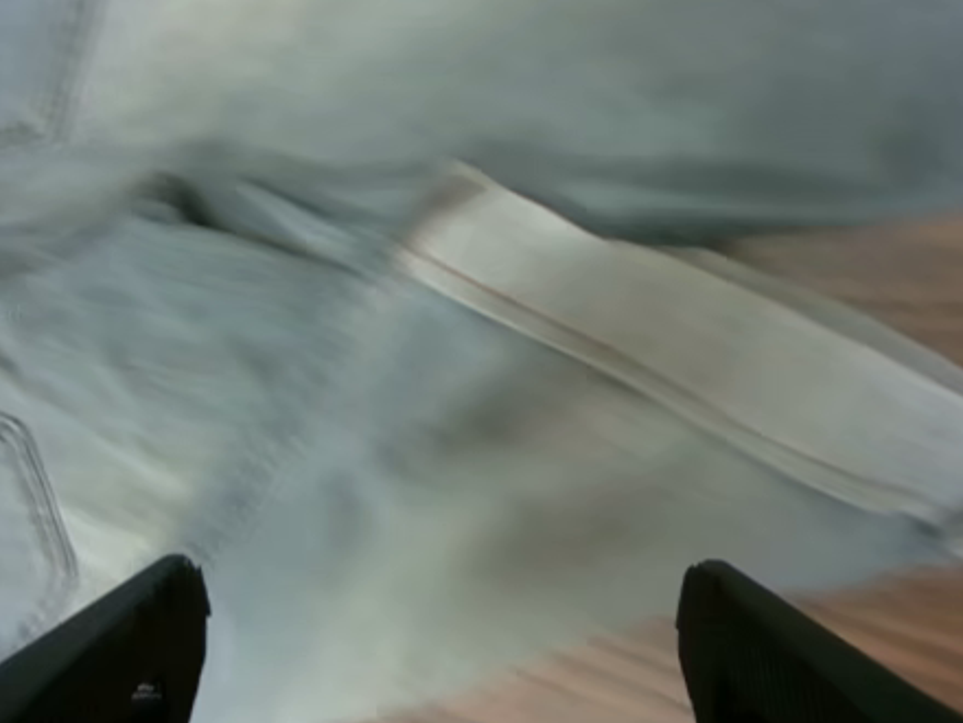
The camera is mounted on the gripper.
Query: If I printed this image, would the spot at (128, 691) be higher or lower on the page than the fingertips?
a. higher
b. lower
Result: b
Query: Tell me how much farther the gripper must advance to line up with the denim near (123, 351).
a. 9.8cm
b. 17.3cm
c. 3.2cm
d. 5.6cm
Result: b
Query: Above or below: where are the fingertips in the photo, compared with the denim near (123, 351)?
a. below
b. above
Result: a
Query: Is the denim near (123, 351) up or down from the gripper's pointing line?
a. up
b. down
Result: b
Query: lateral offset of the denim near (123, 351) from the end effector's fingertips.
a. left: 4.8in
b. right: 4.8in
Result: a
